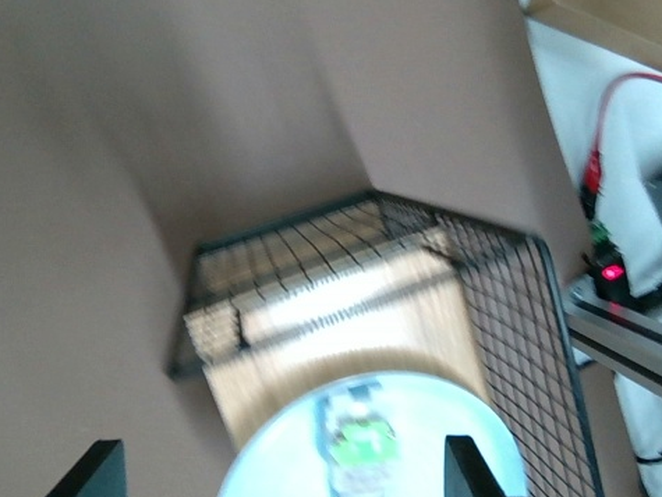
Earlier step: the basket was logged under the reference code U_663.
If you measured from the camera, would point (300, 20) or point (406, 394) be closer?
point (406, 394)
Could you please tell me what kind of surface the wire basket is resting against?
It is against a plain, smooth grey-brown surface.
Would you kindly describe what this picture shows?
A blurry, tilted view from a gripper shows a black wire mesh basket holding a light wooden-looking item, with a pale round plate bearing a green design in front and a red cable with a glowing red light off to the right.
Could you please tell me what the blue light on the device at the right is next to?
The glowing light there is actually red, and it is near a red cable.
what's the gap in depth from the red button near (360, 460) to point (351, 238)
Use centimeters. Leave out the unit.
12.0
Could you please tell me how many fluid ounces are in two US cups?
16 US fluid ounces
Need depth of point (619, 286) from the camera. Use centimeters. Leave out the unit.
50.3
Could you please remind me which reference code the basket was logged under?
U_663
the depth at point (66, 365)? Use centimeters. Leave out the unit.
43.1
